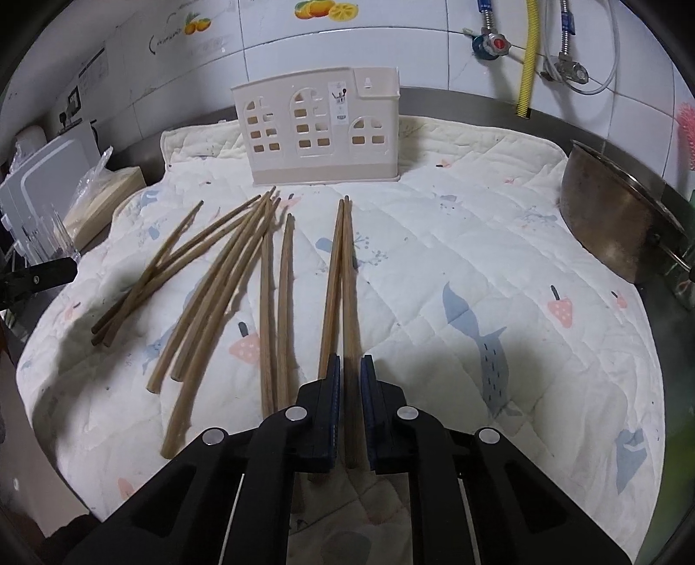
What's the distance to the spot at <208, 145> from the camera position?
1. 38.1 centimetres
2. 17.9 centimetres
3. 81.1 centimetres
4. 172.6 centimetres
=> 1. 38.1 centimetres
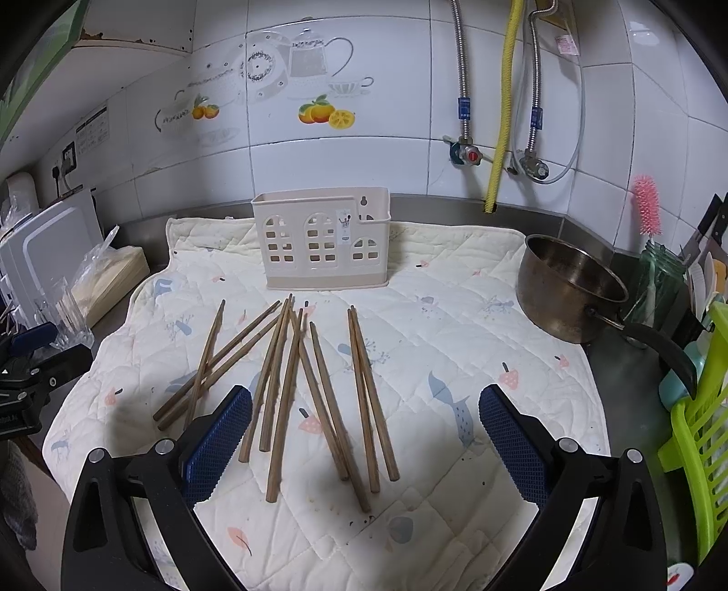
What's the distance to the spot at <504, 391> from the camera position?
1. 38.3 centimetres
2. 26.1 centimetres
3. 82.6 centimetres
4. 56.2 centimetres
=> 2. 26.1 centimetres
